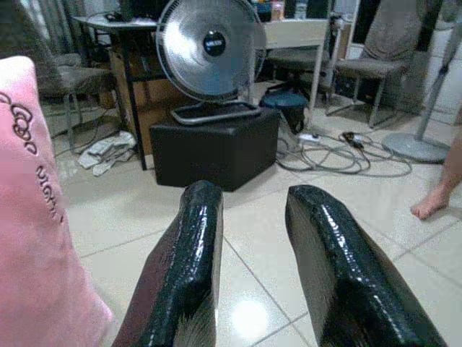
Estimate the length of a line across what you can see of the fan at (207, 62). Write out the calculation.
Actual size ≈ 41.8 cm
Edge pixels: (160, 62), (263, 62)
Apparent size = 263 - 160 = 103 px
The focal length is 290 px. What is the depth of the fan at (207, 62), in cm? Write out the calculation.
Distance from the camera = focal length · actual size / apparent size = 290 · 41.8 / 103 = 117.7 cm
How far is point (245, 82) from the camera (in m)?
1.233
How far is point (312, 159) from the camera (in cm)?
153.4
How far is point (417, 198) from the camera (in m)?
1.239
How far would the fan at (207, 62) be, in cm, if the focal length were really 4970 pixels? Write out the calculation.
Distance from the camera = focal length · actual size / apparent size = 4970 · 41.8 / 103 = 2017.0 cm
